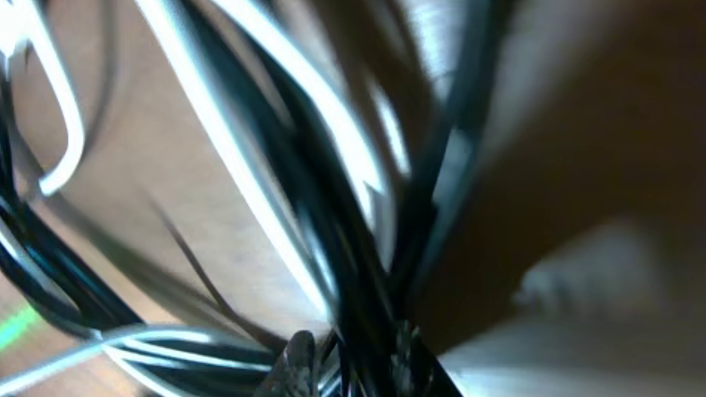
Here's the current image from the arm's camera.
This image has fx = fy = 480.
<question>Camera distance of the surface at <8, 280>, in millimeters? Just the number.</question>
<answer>185</answer>
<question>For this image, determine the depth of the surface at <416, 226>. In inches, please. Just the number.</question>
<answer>3.6</answer>
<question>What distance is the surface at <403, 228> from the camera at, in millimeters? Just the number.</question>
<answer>93</answer>
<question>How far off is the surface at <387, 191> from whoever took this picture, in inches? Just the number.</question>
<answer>3.6</answer>
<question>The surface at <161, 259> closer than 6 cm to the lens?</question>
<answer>nope</answer>
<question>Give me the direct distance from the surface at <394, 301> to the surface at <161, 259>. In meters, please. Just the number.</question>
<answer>0.069</answer>
